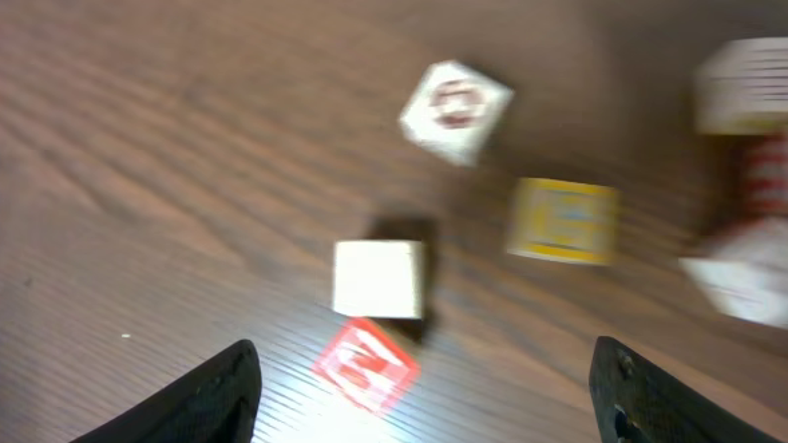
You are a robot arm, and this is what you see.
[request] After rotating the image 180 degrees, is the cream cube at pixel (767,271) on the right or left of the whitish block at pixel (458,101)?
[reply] Left
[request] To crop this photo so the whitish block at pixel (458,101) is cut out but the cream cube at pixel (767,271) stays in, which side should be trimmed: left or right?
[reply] Left
